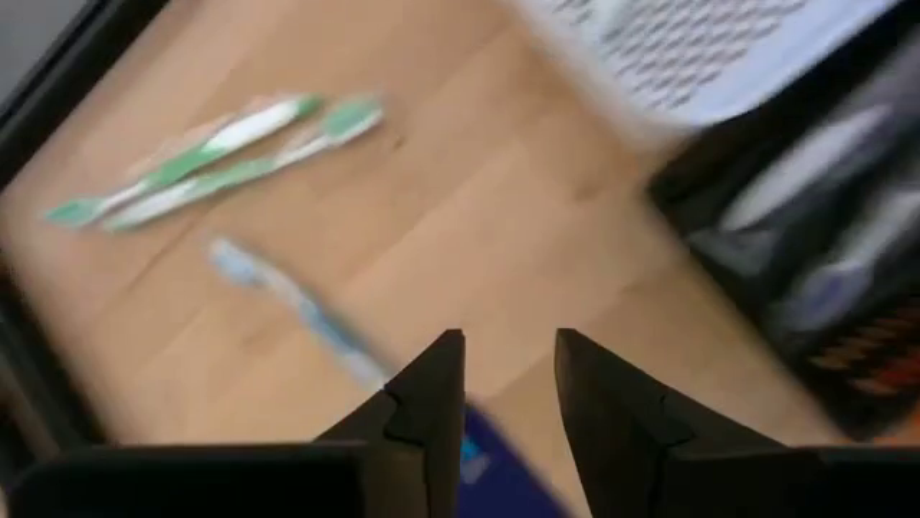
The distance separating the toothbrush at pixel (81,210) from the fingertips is 299 mm.
